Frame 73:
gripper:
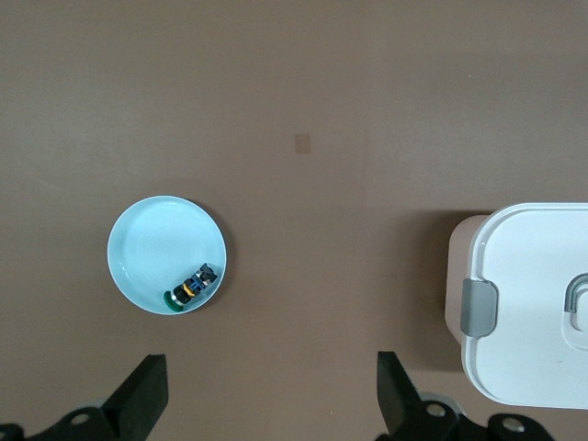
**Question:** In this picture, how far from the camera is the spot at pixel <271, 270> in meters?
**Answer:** 0.560

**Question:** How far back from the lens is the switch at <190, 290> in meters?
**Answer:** 0.527

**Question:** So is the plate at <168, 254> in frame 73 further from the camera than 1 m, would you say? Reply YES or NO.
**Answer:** NO

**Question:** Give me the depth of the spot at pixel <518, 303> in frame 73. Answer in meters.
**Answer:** 0.401

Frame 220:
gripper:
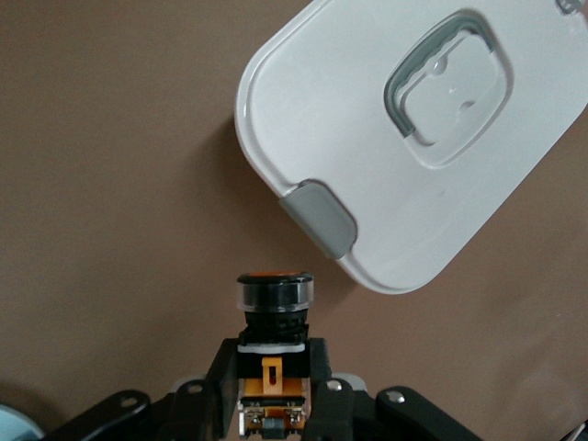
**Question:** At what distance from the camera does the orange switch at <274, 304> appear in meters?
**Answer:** 0.150

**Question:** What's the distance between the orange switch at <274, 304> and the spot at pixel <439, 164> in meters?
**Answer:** 0.223

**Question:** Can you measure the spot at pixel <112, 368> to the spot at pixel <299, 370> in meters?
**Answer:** 0.321

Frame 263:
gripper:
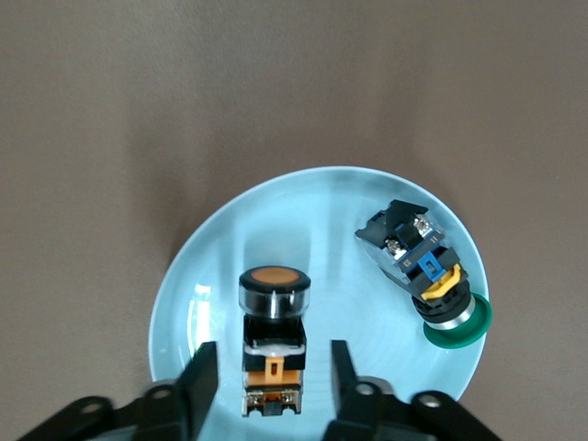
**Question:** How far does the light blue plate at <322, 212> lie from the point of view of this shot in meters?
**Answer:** 0.189

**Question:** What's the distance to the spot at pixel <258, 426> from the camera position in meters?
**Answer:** 0.213

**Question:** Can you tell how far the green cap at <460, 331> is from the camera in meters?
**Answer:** 0.186

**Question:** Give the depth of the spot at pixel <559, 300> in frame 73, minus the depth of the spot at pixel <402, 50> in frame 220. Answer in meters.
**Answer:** 0.119

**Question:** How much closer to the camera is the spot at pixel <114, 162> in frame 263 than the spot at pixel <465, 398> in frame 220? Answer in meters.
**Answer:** 0.387

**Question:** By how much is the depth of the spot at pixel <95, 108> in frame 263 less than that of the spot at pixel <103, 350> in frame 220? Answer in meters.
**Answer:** 0.213

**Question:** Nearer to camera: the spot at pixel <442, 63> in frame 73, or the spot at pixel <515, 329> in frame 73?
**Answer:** spot at pixel <515, 329> in frame 73

